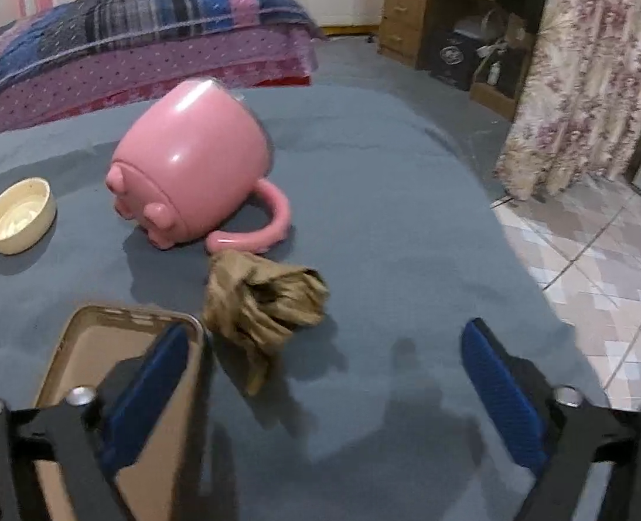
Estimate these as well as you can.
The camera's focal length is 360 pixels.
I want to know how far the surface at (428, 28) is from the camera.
172.5 cm
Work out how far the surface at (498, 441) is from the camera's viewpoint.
12.4 cm
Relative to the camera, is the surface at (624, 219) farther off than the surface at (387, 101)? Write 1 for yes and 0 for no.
1
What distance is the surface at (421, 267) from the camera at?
18.8 cm
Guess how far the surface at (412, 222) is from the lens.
21.1 cm
